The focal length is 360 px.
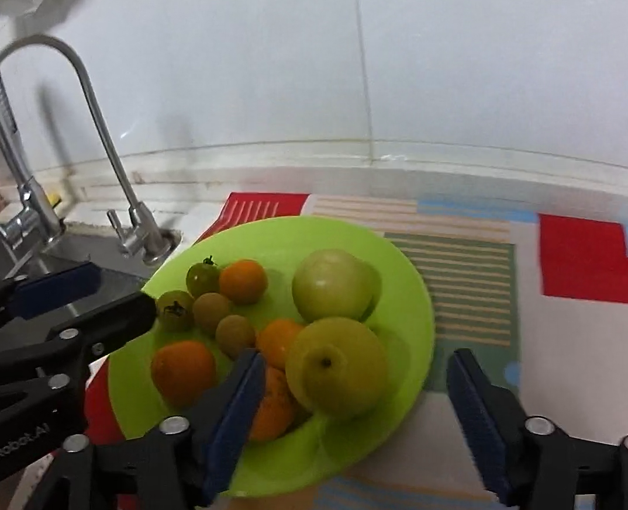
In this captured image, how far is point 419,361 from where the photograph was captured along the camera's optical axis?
0.183m

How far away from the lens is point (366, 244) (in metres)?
0.265

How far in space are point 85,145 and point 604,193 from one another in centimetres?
64.8

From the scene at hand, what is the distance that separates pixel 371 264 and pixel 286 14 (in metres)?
0.219

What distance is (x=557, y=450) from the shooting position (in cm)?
5.8

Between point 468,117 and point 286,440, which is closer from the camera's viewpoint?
point 286,440

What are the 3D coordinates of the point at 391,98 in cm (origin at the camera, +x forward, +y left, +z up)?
(27.5, -6.2, 13.1)

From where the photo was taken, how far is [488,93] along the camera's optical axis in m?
0.239

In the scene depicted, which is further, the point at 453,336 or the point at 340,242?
the point at 340,242

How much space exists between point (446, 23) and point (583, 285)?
0.223 meters

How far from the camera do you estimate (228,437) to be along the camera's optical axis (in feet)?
0.270

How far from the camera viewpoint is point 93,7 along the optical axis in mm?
291

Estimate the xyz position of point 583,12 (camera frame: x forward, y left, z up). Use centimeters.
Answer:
(16.1, -18.8, 18.1)

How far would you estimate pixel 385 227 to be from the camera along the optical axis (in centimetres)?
29.5

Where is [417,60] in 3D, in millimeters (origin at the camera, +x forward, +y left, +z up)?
(244, -77, 153)

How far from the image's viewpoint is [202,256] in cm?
29.5

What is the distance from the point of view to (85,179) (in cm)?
48.4

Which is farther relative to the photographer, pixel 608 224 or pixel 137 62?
pixel 137 62

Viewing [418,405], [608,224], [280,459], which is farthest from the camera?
[608,224]

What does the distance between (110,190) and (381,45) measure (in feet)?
1.396

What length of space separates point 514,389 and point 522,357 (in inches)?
0.92

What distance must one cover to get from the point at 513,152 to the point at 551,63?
0.086 meters

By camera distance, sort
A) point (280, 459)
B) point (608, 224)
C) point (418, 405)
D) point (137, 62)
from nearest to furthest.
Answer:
point (280, 459)
point (418, 405)
point (608, 224)
point (137, 62)
